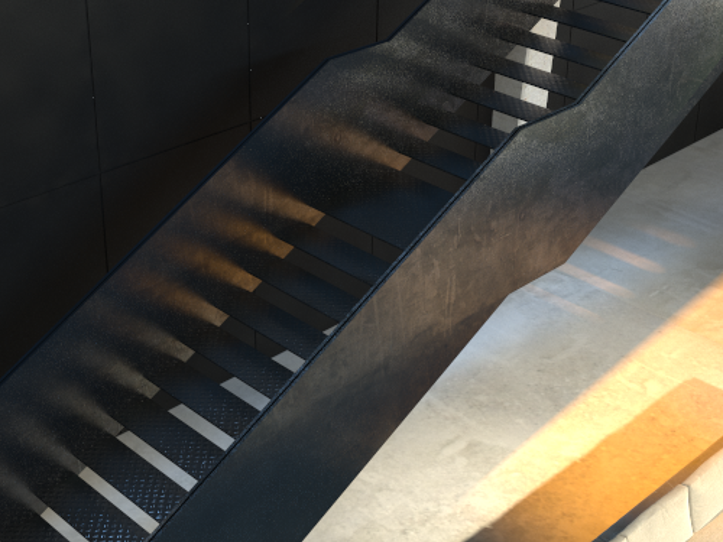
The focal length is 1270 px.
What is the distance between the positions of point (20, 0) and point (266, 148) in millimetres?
1924

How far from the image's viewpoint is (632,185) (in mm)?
14276

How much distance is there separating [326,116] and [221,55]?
96 centimetres

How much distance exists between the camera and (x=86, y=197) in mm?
8979

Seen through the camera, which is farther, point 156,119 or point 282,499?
point 156,119

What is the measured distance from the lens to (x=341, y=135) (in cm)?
934

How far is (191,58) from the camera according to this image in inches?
362

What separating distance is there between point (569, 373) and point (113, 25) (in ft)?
16.1

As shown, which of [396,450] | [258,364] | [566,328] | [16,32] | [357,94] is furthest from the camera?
[566,328]

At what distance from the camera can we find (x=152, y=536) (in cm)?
686

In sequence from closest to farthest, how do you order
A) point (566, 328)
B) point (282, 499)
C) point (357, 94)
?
1. point (282, 499)
2. point (357, 94)
3. point (566, 328)

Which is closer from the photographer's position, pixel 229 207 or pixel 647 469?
pixel 229 207

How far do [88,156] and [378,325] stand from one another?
8.67 feet

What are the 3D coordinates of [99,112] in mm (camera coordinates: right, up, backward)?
(-1825, 1109, -8783)

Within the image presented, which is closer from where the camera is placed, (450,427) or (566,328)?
(450,427)

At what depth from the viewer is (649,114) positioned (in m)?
9.00

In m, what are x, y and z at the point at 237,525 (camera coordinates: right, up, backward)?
(-0.70, -1.43, -7.29)

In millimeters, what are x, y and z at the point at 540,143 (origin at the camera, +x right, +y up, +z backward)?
(1149, 822, -8120)

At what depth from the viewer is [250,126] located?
9889mm

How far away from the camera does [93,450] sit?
864 cm

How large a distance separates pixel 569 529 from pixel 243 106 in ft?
13.0

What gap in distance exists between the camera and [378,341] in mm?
7625

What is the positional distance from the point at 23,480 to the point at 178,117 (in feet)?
9.17
